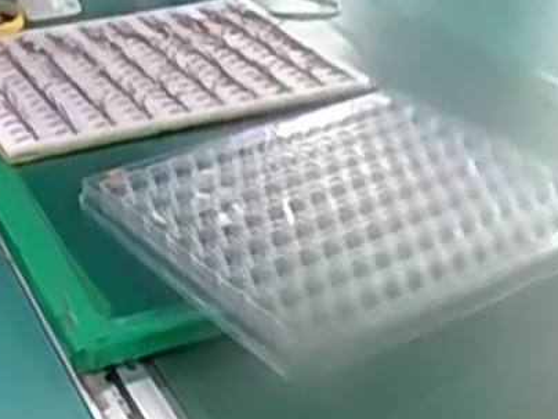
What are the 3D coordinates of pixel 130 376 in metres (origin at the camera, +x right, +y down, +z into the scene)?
(-0.083, 0.094, 0.575)

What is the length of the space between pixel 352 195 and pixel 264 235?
0.089 meters

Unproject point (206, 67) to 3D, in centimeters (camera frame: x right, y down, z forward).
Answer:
(-6.7, -13.1, 95.1)

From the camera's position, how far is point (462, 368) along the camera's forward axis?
58.8 cm

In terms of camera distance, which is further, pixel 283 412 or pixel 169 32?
pixel 169 32

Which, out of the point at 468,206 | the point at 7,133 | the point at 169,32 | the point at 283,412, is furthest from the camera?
the point at 169,32

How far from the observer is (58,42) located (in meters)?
1.017

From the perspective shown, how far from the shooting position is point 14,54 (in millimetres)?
964

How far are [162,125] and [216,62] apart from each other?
146 millimetres

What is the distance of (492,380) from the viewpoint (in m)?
0.592

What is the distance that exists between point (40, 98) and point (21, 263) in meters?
0.245

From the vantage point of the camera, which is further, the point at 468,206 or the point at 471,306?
the point at 468,206

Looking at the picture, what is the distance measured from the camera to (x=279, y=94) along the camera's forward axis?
88.8 cm

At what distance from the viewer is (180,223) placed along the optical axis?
2.175ft

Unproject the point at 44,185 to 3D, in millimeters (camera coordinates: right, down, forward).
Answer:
(-174, -18, 762)

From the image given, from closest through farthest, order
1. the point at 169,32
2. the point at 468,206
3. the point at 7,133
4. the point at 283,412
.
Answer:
the point at 283,412, the point at 468,206, the point at 7,133, the point at 169,32

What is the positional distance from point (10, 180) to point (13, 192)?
18mm

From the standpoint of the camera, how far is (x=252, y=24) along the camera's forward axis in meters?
1.044

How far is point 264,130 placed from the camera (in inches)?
31.72

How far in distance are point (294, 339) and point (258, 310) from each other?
26mm

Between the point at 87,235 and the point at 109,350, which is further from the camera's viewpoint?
the point at 87,235

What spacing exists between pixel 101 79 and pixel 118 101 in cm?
5.5

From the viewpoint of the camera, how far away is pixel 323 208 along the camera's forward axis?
685 mm
